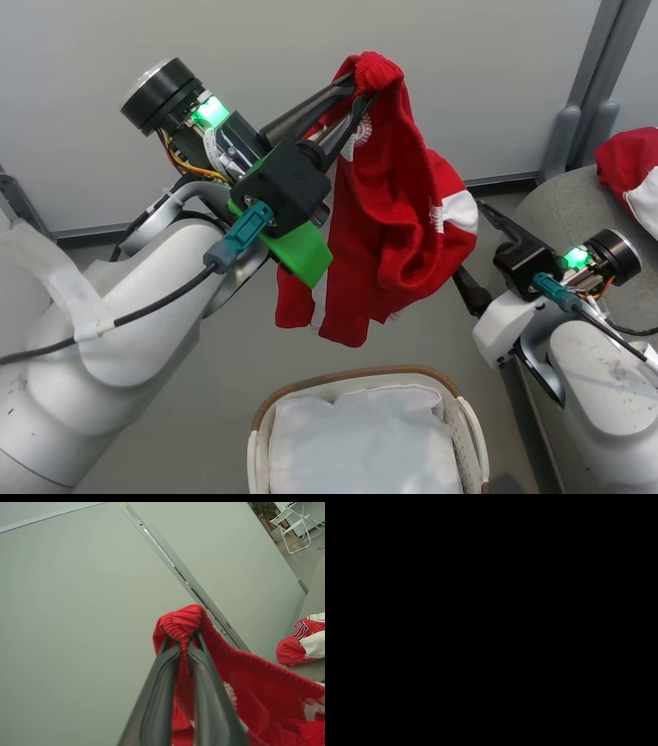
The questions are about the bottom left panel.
Does the point at x=57, y=660 appear deeper in the image than the point at x=134, y=669? Reply YES or NO.
Answer:
NO.
Does the point at x=22, y=736 appear deeper in the image than the point at x=20, y=560? Reply YES or NO.
Answer:
NO.
how far away is the wall panel at x=63, y=621 from the camera in this shot
Answer:
I'd say 510 mm.
